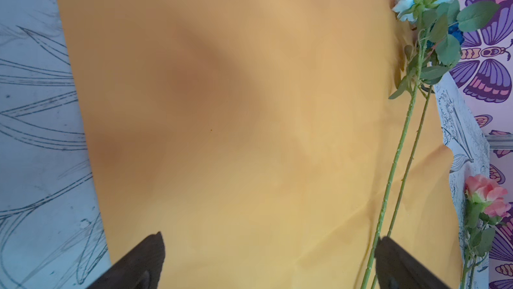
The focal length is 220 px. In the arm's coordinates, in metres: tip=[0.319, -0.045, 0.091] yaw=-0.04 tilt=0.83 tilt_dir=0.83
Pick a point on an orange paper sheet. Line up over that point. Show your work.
Orange paper sheet: pixel (236, 50)
Spot straight below the gripper: (201, 212)
Offset right in the image ≈ 0.024 m
Offset up in the image ≈ 0.122 m
Image right, in the arm's axes = (cos(yaw), sin(yaw)) = (cos(-0.04), sin(-0.04)) = (0.999, -0.040)
Image up, in the arm's axes = (-sin(yaw), cos(yaw)) = (0.040, 0.999)
Move = offset right * image right + offset up * image up = 0.024 * (0.999, -0.040) + 0.122 * (0.040, 0.999) = (0.029, 0.121) m
Goal = tip + move = (0.319, -0.045) + (0.029, 0.121) = (0.348, 0.076) m
Length of the move = sqrt(0.029^2 + 0.121^2) = 0.124 m
Lined up before the move (within 0.02 m)? 0.124 >= 0.02, so no
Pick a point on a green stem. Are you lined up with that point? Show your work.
Green stem: pixel (420, 53)
Spot straight below the gripper: (201, 212)
Offset right in the image ≈ 0.308 m
Offset up in the image ≈ 0.180 m
Image right, in the arm's axes = (cos(yaw), sin(yaw)) = (cos(-0.04), sin(-0.04)) = (0.999, -0.040)
Image up, in the arm's axes = (-sin(yaw), cos(yaw)) = (0.040, 0.999)
Move = offset right * image right + offset up * image up = 0.308 * (0.999, -0.040) + 0.180 * (0.040, 0.999) = (0.315, 0.167) m
Goal = tip + move = (0.319, -0.045) + (0.315, 0.167) = (0.634, 0.122) m
Length of the move = sqrt(0.315^2 + 0.167^2) = 0.357 m
Lined up (within 0.02 m)? 0.357 >= 0.02, so no
